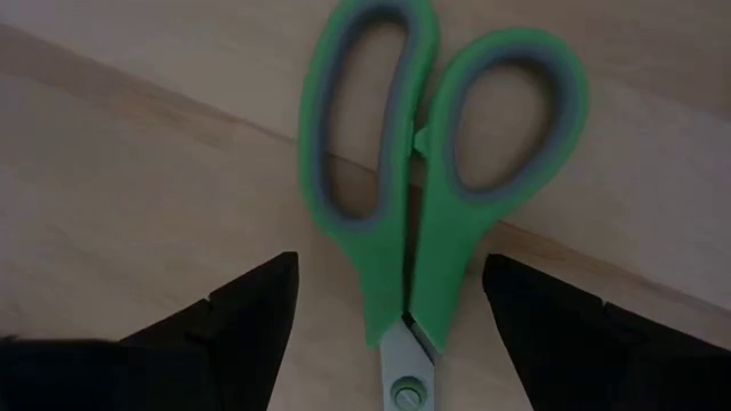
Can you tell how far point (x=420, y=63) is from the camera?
I'd say 0.093 meters.
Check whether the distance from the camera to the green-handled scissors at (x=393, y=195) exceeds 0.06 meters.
Yep.
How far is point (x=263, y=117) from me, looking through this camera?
0.108 meters or so.
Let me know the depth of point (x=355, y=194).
Somewhere near 0.107 meters.
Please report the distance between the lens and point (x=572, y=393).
Around 0.072 meters.
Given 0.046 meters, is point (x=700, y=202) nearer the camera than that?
Nope.
